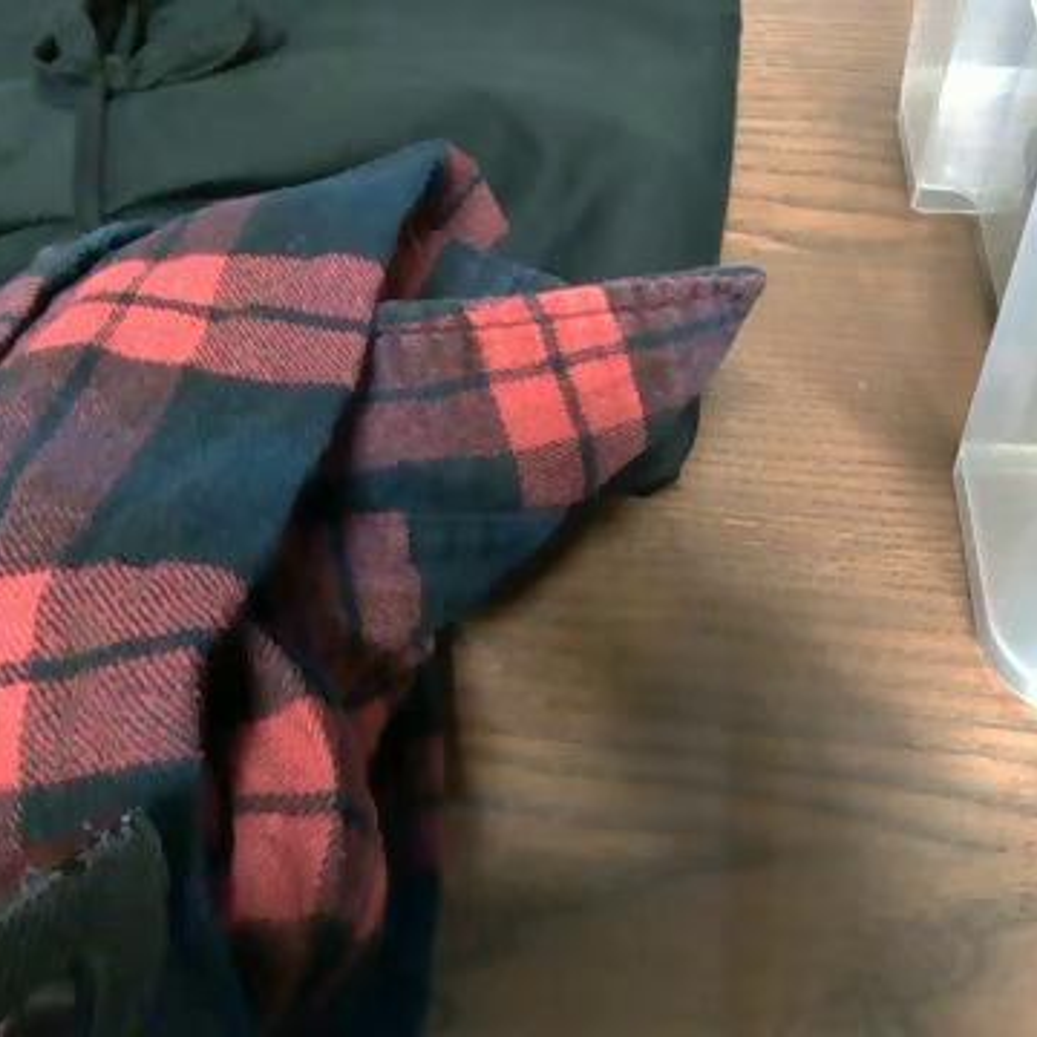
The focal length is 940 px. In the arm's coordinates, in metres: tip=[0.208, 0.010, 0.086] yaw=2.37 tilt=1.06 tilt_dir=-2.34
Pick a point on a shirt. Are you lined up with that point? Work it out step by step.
Shirt: pixel (38, 577)
Where the gripper would land if lowered straight down: (587, 995)
Offset right in the image ≈ -0.068 m
Offset up in the image ≈ 0.034 m
Image right, in the arm's axes = (cos(yaw), sin(yaw)) = (cos(2.37), sin(2.37)) = (-0.717, 0.697)
Image up, in the arm's axes = (-sin(yaw), cos(yaw)) = (-0.697, -0.717)
Move = offset right * image right + offset up * image up = -0.068 * (-0.717, 0.697) + 0.034 * (-0.697, -0.717) = (0.025, -0.072) m
New position = tip + move = (0.208, 0.010) + (0.025, -0.072) = (0.233, -0.062) m
Distance to move = sqrt(0.025^2 + (-0.072)^2) = 0.076 m
Lined up (within 0.02 m)? 0.076 >= 0.02, so no
